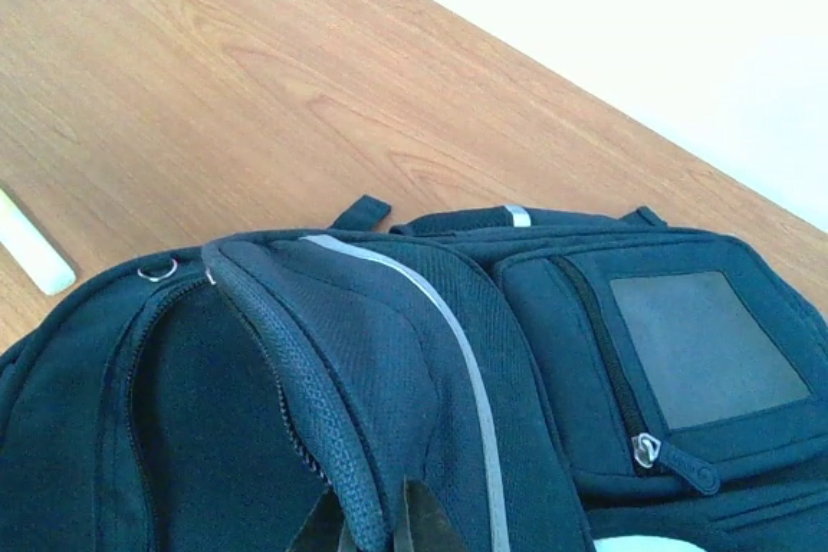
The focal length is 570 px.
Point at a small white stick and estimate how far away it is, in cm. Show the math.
Pixel: (16, 233)
Edge pixels: (4, 246), (31, 223)
Apparent size = sqrt((31 - 4)^2 + (246 - 223)^2) = 35 px
Physical size: about 2.4 cm
Depth = focal length * physical size / apparent size = 570 * 2.4 / 35 = 39.1 cm
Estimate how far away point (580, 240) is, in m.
0.281
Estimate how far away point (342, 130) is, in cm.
48.3
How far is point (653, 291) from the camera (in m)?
0.271
